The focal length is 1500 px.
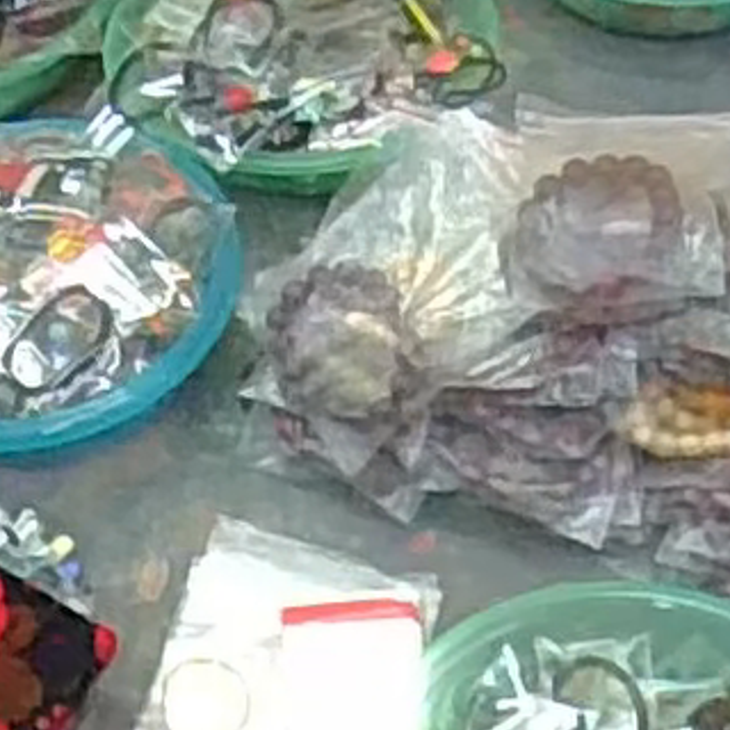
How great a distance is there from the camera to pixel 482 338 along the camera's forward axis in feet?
2.449

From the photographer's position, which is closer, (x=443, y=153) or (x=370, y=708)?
(x=370, y=708)

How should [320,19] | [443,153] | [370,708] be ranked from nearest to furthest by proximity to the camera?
[370,708] → [443,153] → [320,19]

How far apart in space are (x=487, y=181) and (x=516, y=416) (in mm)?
121

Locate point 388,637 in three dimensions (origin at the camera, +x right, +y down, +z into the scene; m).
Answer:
(0.011, 0.131, 0.731)

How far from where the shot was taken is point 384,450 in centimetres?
76.5

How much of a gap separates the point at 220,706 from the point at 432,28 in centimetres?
43.5

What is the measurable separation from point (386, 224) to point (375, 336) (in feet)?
0.190

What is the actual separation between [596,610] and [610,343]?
0.136 m

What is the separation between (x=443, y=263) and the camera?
29.91 inches

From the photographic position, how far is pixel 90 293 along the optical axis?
0.765 meters

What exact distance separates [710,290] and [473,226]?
0.422 feet

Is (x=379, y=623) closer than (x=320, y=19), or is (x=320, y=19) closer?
(x=379, y=623)

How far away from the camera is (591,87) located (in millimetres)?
999

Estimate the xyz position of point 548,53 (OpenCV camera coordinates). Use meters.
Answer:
(0.124, -0.211, 1.021)

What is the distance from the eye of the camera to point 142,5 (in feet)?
3.052

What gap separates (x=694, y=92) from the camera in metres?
0.999

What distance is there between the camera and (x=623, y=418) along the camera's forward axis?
74.3 cm

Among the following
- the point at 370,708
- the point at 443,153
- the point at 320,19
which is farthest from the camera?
the point at 320,19

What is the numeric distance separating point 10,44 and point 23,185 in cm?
15.3

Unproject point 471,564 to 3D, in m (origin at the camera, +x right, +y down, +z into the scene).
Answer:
(0.054, 0.101, 0.771)

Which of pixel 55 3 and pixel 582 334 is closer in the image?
pixel 582 334

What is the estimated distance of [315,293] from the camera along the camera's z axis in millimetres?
778
